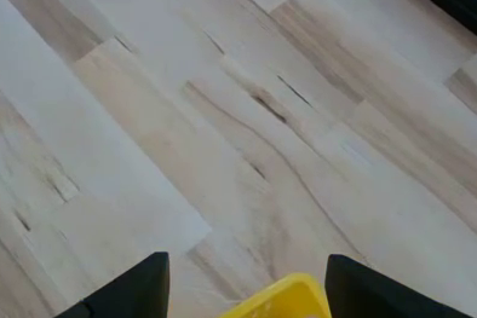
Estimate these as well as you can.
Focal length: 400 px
Estimate the left/right move needed to align the gripper with the slotted yellow plastic tray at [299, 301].
(A) 2.8 centimeters left
(B) 2.8 centimeters right
Answer: B
Which way, up or down in the wrist camera picture, should the jaws move so they point straight at the slotted yellow plastic tray?
(A) up
(B) down
Answer: B
If the end effector travels 3 centimeters straight along where it's pointed, does it stop short of the slotted yellow plastic tray?
(A) Yes
(B) No
Answer: A
